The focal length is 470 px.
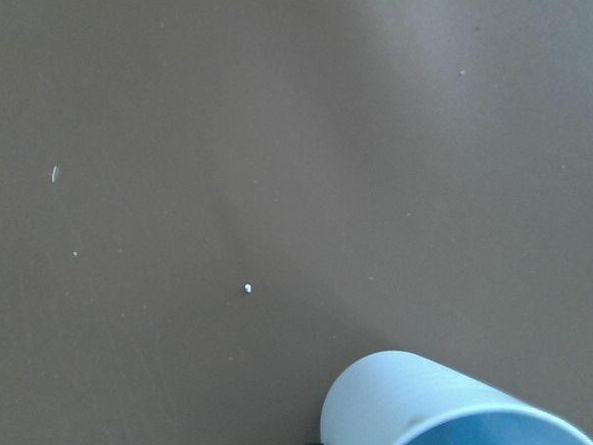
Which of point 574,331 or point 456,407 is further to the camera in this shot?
point 574,331

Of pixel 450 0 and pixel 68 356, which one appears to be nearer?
pixel 68 356

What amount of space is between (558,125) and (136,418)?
22.9 centimetres

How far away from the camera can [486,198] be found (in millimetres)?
212

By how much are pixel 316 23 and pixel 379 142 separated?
6.4 centimetres

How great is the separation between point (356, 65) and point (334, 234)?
3.15 inches

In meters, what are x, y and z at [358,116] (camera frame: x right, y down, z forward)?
(0.028, -0.049, 0.215)

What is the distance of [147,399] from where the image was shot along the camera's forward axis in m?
0.197

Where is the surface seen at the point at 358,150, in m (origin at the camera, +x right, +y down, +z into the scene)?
(0.028, -0.033, 0.213)

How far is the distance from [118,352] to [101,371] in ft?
0.034

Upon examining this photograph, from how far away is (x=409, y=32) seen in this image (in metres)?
0.221

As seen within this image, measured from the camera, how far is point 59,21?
0.217m

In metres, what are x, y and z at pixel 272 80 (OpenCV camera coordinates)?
(-0.011, -0.066, 0.216)

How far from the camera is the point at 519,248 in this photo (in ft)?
0.686

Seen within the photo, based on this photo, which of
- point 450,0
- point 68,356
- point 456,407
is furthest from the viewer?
point 450,0

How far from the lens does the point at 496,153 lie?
0.214 meters

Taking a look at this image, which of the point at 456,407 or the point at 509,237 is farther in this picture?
the point at 509,237

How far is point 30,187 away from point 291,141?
4.64 inches

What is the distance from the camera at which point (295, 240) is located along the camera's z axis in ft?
0.679

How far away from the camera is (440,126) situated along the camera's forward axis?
21.5 centimetres

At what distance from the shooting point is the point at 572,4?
0.225m

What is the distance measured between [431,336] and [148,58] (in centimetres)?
17.9

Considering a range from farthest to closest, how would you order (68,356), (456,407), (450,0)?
(450,0) > (68,356) > (456,407)
